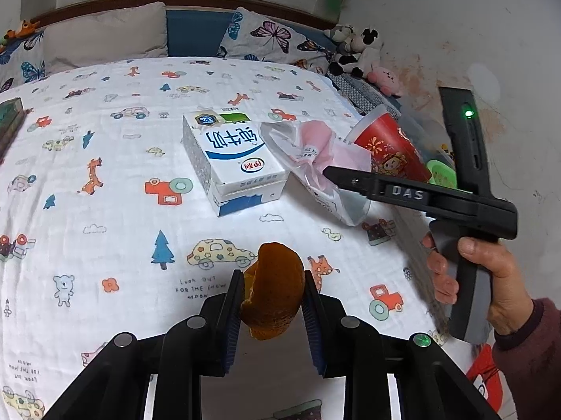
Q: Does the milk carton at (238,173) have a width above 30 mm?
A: Yes.
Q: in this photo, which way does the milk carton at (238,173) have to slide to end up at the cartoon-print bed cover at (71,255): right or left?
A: Left.
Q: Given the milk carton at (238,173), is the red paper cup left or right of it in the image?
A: Right.
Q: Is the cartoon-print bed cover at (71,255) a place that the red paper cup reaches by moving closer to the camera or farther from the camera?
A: Closer.
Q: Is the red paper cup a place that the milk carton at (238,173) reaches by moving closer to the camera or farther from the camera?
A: Farther.
